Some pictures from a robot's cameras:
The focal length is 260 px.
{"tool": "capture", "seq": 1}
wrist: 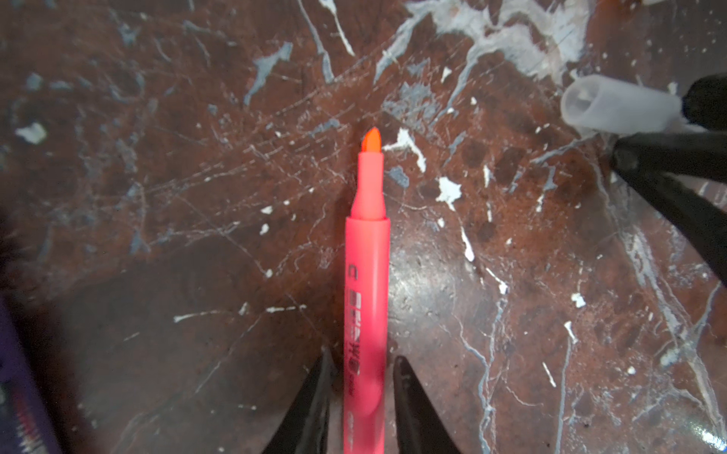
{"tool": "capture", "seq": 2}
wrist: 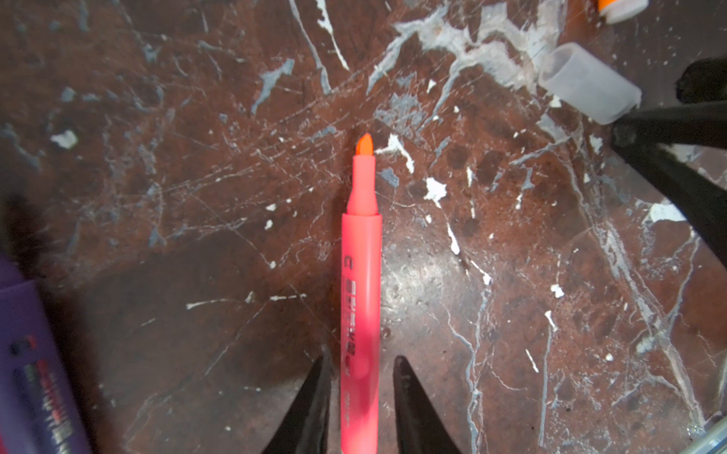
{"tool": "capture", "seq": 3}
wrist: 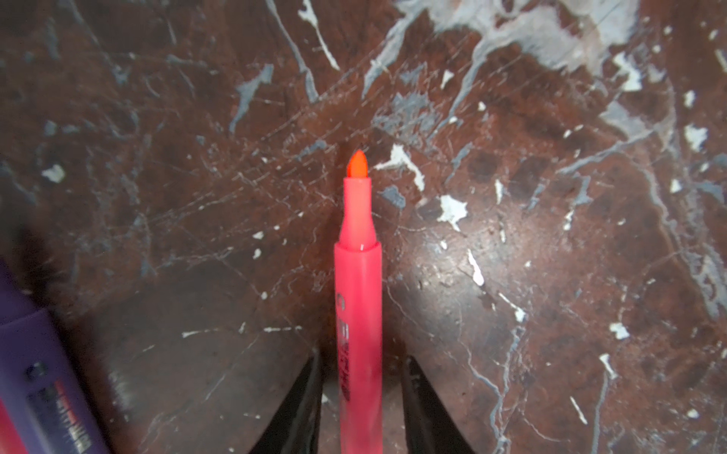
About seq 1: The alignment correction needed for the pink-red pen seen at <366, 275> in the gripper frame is 0.002m right and 0.038m up.
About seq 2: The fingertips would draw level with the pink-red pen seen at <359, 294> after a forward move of 0.010m.
